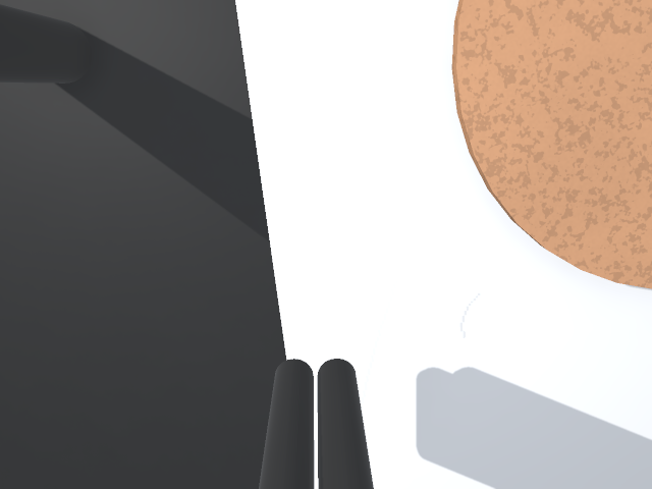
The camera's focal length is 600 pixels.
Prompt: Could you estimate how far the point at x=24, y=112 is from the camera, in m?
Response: About 0.923 m from the camera.

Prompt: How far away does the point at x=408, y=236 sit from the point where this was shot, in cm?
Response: Close to 12.9 cm.

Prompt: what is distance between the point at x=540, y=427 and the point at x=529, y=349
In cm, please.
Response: About 2.0 cm.

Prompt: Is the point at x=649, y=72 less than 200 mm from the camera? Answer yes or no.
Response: Yes.

